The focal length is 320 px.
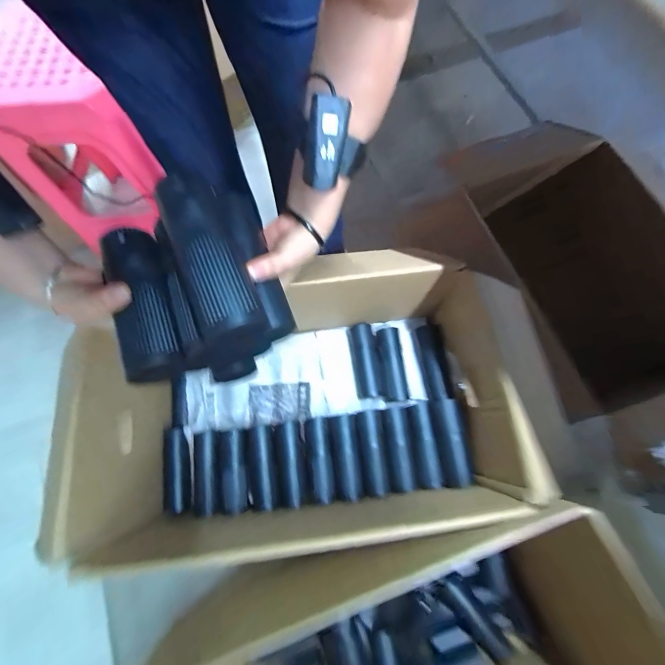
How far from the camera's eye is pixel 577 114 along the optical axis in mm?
891

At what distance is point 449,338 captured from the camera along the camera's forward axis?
2.165ft

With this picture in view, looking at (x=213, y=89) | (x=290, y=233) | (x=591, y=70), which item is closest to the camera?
(x=290, y=233)

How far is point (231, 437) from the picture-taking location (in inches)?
25.90

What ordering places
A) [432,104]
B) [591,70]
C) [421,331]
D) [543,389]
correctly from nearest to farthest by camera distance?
[543,389]
[421,331]
[591,70]
[432,104]

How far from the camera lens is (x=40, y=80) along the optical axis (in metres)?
0.62

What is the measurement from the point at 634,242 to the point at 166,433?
124.9cm

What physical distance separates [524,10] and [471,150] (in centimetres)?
36.1

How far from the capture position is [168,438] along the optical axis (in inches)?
28.06

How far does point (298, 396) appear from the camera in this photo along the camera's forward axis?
72.1 centimetres

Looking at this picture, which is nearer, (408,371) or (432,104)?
(408,371)

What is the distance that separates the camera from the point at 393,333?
2.354 ft

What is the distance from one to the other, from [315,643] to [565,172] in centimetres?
138.2

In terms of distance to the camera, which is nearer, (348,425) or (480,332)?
(480,332)

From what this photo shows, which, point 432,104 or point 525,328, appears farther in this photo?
point 432,104

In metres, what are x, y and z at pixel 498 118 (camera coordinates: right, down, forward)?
(0.558, -0.723, 1.065)

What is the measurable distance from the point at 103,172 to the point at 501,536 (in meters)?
1.41

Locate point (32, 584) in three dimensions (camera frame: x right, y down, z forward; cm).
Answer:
(-103.3, 86.6, 108.5)

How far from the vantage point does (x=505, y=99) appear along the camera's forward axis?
1.03m

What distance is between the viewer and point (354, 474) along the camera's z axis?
637mm

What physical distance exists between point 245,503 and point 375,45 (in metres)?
0.72

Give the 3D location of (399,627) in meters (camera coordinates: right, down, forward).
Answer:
(0.158, 0.696, 0.747)

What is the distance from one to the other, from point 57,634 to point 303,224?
1.37m
